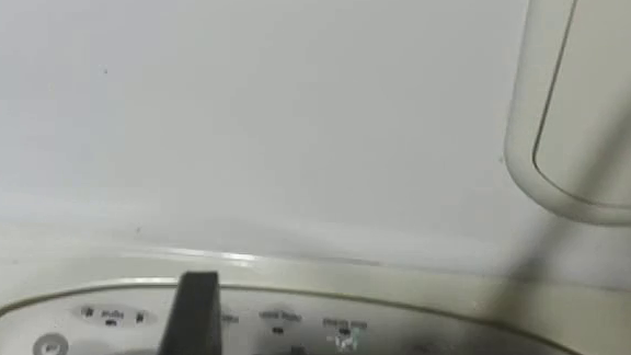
Question: Camera-to-spot at 224,102 range, in millimeters? Format: JSON
Answer: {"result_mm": 437}

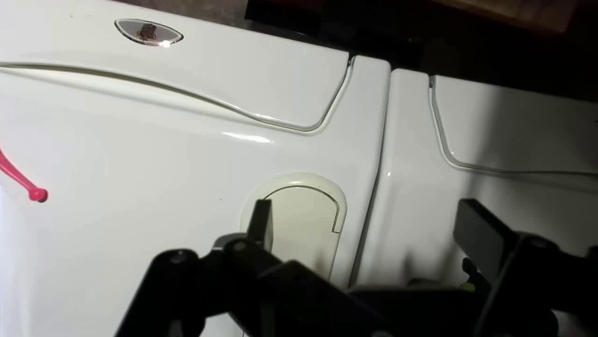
Question: Camera-to-spot at 68,258 range, in millimeters? Format: JSON
Answer: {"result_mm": 488}

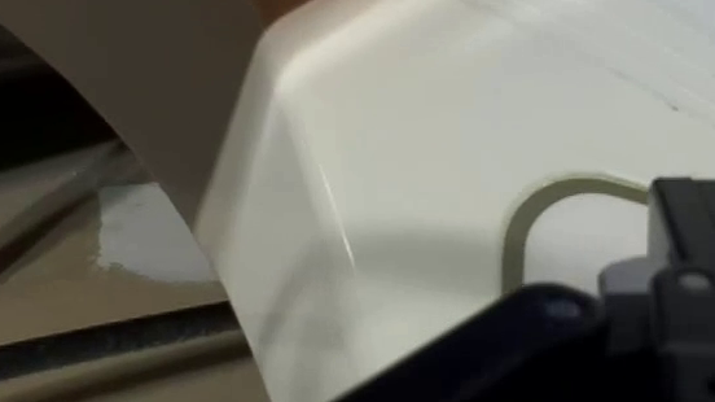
Question: Camera-to-spot at 64,148 range, in millimeters? Format: JSON
Answer: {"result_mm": 780}

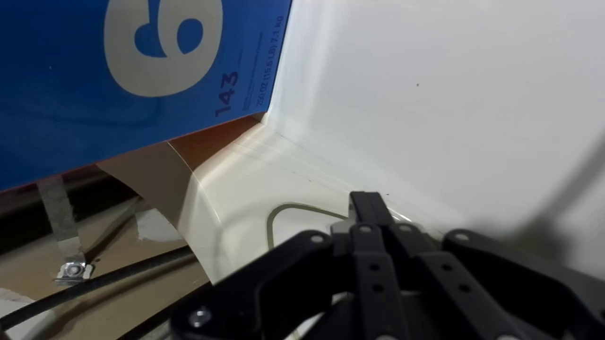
Question: Camera-to-spot at 85,215 range, in millimeters? Format: JSON
Answer: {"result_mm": 729}

